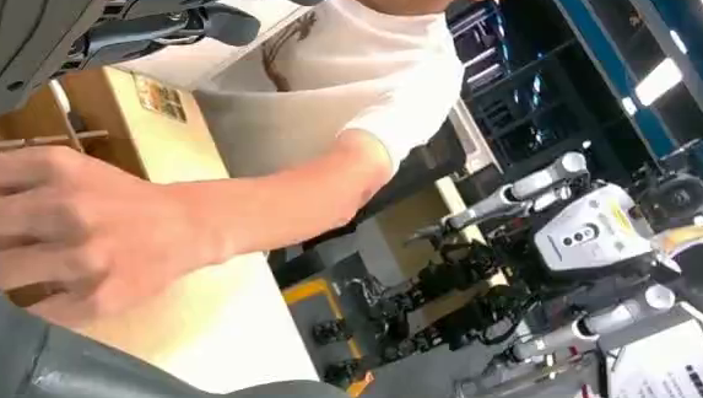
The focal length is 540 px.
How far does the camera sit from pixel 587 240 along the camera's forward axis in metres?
1.910

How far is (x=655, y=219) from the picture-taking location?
1.857 meters

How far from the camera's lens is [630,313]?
1927mm

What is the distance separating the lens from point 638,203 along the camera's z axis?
191.6cm
